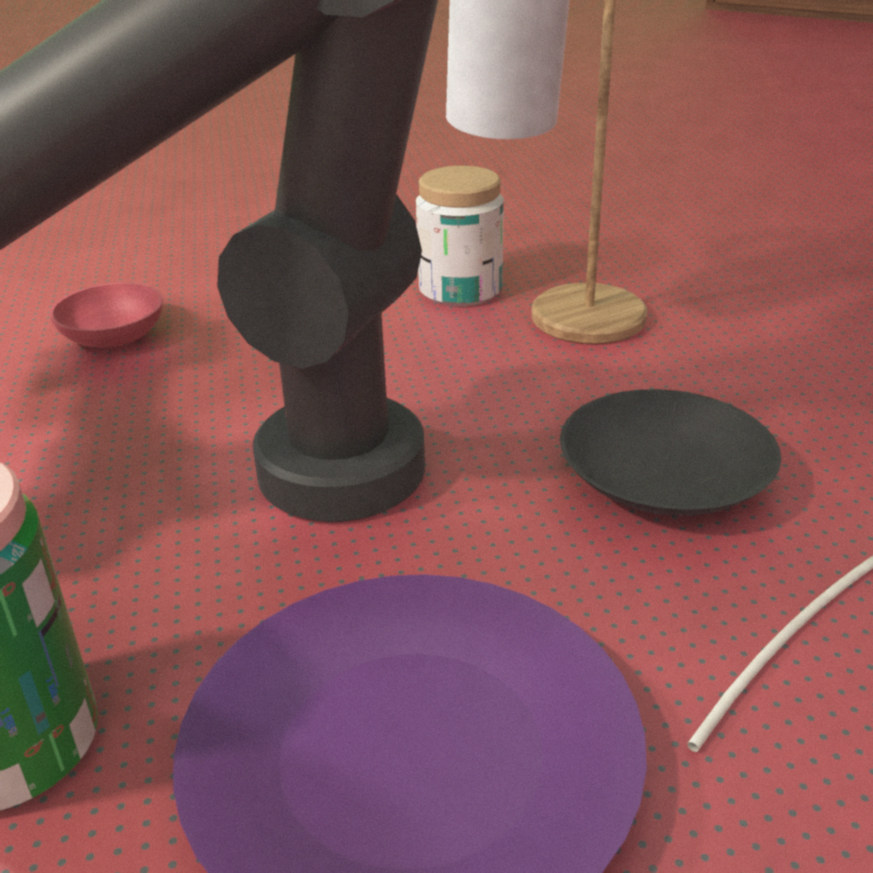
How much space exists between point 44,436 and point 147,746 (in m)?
0.323

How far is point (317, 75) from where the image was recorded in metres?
0.496

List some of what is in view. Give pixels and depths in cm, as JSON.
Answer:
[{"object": "jar", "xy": [460, 235], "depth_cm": 85.5}, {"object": "plate", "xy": [410, 738], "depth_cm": 48.4}]

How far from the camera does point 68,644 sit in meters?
0.457

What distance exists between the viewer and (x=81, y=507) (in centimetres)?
65.5

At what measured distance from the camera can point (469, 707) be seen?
1.637ft

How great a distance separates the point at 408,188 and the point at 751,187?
1.318 feet

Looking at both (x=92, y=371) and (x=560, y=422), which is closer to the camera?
(x=560, y=422)

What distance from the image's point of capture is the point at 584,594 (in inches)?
22.55

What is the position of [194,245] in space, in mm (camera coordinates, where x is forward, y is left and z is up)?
(1037, 255, 201)

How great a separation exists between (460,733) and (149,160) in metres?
1.027

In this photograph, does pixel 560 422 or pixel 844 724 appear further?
pixel 560 422

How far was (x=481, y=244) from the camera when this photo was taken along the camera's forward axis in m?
0.864

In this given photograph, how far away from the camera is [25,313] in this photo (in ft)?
2.977

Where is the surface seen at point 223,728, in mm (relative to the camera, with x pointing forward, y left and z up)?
(479, 103, -142)

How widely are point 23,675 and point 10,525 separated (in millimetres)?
69

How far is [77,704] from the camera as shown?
467mm
